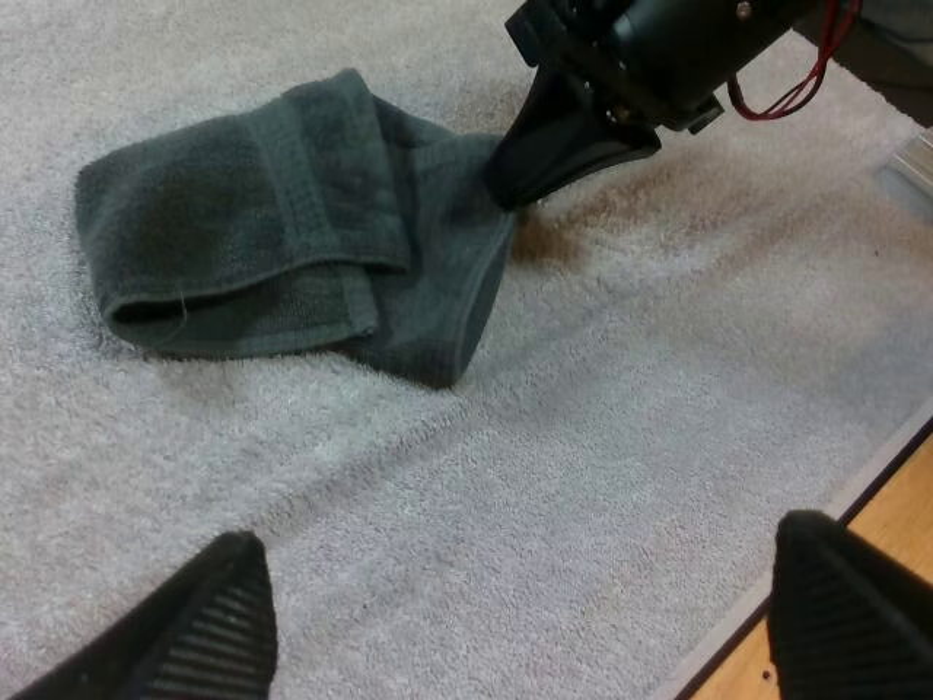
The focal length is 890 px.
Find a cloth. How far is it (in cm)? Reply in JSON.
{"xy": [318, 219], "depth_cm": 40.0}
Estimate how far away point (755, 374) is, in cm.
44.3
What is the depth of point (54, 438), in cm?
34.0
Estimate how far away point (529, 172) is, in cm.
39.2
